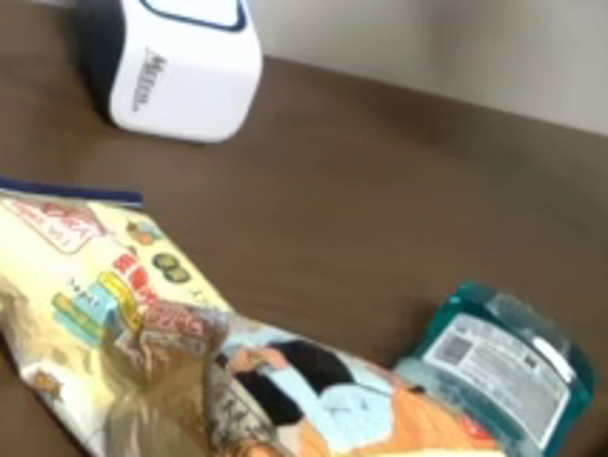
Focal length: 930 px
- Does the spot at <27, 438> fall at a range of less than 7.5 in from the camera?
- Nope.
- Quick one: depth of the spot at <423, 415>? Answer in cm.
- Maybe 30.1 cm.
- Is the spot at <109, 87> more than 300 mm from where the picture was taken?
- Yep.
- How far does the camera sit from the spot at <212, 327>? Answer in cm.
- Its depth is about 30.3 cm.
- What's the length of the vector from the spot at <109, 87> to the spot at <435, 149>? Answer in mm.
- Best guess: 284 mm.
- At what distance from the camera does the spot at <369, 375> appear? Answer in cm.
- It's about 29.7 cm away.
